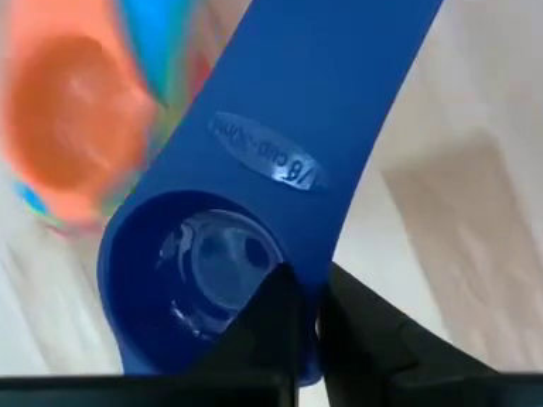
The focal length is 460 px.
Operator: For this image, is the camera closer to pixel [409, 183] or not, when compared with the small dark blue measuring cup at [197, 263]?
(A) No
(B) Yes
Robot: A
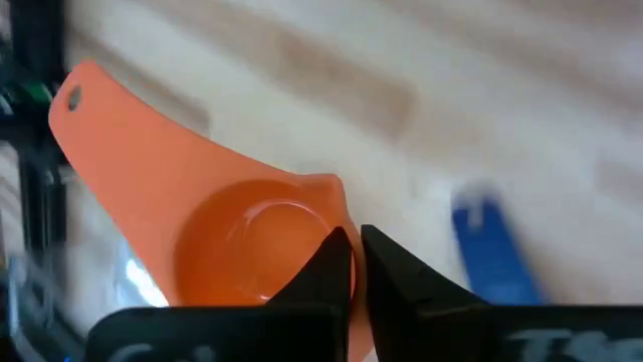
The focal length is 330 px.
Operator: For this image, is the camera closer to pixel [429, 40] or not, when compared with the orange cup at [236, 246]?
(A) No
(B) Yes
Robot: A
